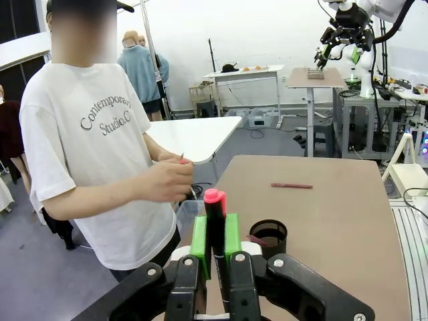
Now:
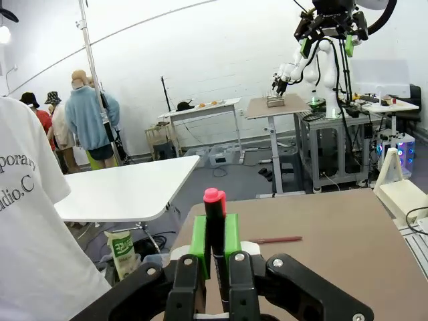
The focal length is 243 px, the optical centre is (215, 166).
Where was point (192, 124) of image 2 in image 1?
[235, 85]
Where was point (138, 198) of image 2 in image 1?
[189, 146]
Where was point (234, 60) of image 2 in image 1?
[280, 29]
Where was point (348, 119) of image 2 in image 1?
[379, 100]
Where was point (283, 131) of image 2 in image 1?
[322, 102]
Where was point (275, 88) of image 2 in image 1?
[316, 61]
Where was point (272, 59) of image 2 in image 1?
[317, 32]
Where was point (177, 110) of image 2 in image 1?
[222, 71]
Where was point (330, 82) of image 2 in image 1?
[366, 64]
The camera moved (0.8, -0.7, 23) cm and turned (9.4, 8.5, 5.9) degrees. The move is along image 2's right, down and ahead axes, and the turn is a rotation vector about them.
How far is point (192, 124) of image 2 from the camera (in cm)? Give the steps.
Same point in image 1: (235, 85)
Lens distortion: small
Without the rotation = (235, 85) rotated by (-9.4, -8.5, -5.9) degrees = (193, 128)
Disparity in y = 128 − 124 = 4 px, too small to triangulate
Estimated depth ≈ 425.0 cm
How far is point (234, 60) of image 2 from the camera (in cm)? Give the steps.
Same point in image 1: (280, 29)
Lens distortion: too large to triangulate
Estimated depth ≈ 371.8 cm
